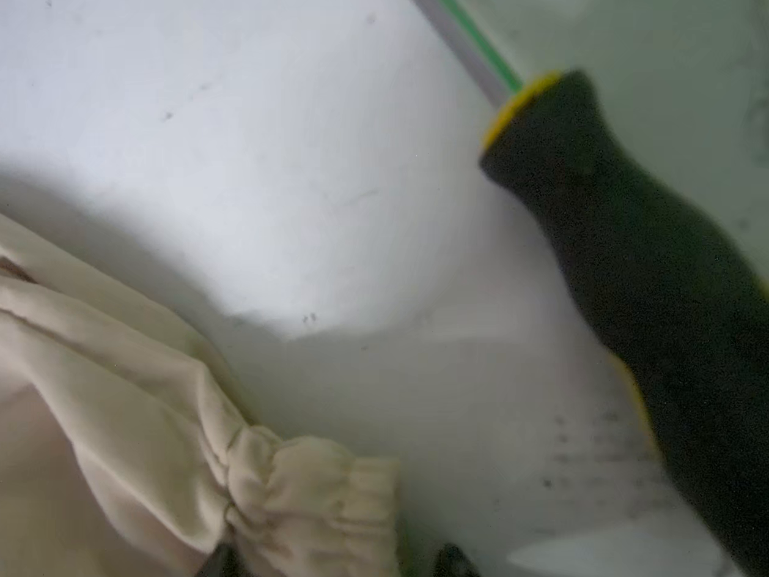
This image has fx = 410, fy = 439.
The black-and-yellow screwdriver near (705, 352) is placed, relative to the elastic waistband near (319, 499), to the right in this shot.
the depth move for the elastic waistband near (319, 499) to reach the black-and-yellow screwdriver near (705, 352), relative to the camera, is closer
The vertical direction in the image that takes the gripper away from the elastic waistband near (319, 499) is down.
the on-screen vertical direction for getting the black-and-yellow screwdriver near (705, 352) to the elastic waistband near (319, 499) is down
